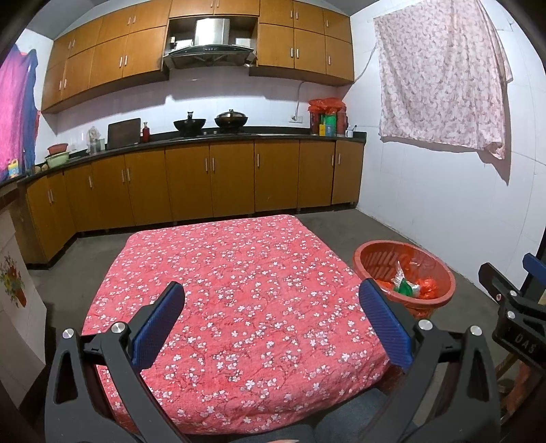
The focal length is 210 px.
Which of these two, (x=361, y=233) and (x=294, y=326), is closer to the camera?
(x=294, y=326)

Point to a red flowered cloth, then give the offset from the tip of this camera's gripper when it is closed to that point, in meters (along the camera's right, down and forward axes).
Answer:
(239,290), offset (-0.060, 0.091, 0.238)

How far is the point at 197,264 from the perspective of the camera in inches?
17.34

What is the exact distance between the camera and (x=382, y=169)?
70.11 inches

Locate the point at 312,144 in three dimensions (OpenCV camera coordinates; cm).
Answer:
(37.0, -70.3, 183.1)

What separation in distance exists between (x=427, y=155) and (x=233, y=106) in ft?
6.290

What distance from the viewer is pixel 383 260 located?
21.64 inches

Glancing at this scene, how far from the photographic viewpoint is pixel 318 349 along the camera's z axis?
0.810ft

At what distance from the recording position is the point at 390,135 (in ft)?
5.099

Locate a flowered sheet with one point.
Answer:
[440, 72]

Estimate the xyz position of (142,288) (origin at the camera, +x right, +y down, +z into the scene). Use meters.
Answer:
(-0.260, 0.134, 0.346)

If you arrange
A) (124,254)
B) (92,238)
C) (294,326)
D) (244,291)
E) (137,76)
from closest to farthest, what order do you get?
(294,326), (244,291), (124,254), (137,76), (92,238)

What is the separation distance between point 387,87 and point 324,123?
856 millimetres

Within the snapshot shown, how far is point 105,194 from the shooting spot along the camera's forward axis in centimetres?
143.8

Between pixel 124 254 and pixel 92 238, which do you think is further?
pixel 92 238

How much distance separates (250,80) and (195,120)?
85.2 cm

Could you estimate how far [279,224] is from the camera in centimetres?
64.8

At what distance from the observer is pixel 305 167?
6.220 ft

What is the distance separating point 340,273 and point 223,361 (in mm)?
287
